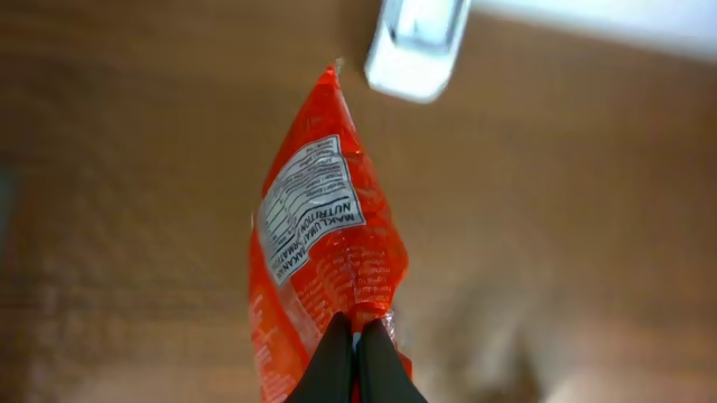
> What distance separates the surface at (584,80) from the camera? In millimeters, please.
The camera is 524 mm from the surface at (584,80).
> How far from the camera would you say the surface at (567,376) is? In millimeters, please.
It's roughly 479 mm from the lens.
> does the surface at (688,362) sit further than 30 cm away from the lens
yes
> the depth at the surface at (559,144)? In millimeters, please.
Roughly 506 mm from the viewpoint.
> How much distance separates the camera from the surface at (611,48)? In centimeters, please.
It's about 53.7 cm away.
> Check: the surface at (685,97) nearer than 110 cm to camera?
yes
